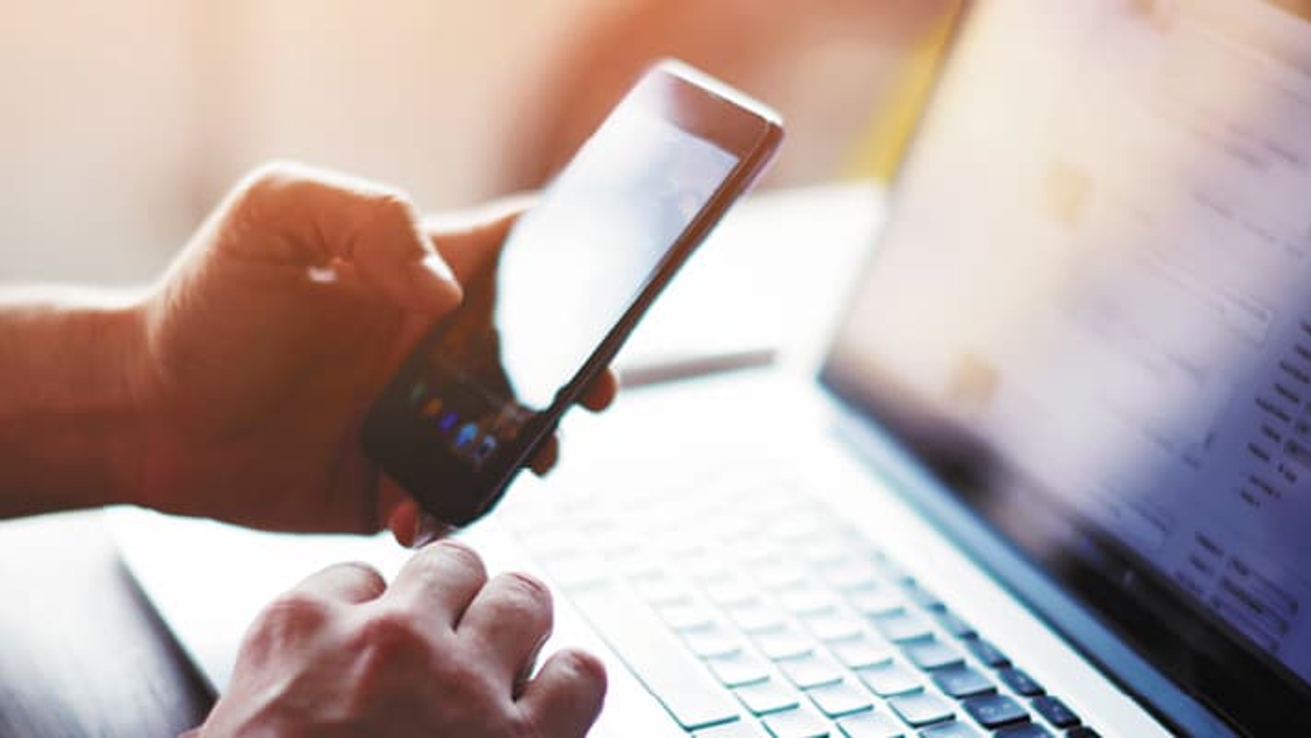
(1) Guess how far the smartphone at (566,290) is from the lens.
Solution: The smartphone at (566,290) is at a depth of 56.5 cm.
